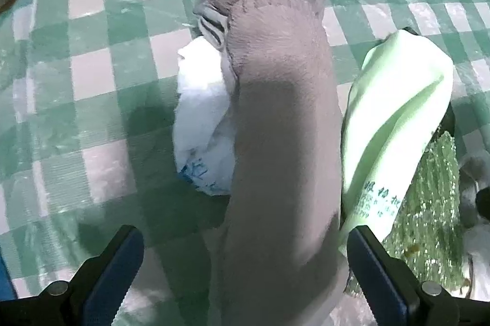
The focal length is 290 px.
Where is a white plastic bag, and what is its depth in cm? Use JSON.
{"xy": [201, 123], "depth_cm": 15.3}
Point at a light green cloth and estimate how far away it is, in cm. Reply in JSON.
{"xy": [392, 133], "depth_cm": 16.9}
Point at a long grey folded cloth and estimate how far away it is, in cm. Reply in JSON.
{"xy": [280, 133], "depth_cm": 11.1}
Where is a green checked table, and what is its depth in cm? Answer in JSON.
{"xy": [93, 114], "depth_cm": 17.2}
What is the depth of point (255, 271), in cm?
10.3
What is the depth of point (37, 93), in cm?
16.2
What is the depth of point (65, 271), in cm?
14.3
